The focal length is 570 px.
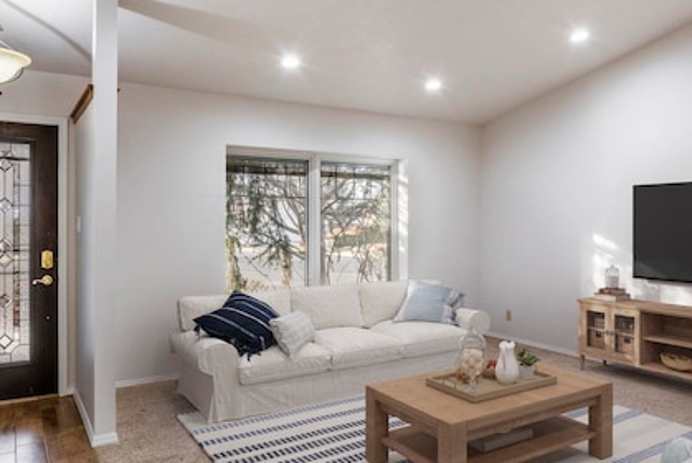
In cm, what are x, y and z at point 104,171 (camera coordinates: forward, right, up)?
(354, -141, 36)

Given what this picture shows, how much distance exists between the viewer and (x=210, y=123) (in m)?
5.25

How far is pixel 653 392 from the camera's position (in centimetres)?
429

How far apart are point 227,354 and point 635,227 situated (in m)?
3.59

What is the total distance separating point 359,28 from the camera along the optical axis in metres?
4.27

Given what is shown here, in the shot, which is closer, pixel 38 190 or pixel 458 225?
pixel 38 190

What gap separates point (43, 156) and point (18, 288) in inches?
40.2

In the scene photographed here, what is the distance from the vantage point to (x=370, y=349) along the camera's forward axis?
4.39 m

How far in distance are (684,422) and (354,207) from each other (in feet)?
12.0

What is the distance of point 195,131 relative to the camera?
5.19 meters

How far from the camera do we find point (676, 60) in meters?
4.56

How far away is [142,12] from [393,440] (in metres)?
3.06

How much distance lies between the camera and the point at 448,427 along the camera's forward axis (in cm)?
259

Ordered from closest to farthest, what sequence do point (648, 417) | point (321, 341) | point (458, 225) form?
point (648, 417) → point (321, 341) → point (458, 225)

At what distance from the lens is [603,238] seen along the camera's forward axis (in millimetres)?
5201

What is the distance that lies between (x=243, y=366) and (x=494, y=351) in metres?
2.89

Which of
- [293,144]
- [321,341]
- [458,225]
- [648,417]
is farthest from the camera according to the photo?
[458,225]

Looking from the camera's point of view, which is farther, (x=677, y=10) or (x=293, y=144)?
(x=293, y=144)

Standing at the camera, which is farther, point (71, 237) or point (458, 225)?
point (458, 225)

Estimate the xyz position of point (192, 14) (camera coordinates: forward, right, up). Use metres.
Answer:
(3.85, -0.99, 1.42)

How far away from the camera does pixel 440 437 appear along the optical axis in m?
2.63

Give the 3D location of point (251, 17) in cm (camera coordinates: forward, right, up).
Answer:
(394, -63, 145)

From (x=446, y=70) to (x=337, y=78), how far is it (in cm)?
99
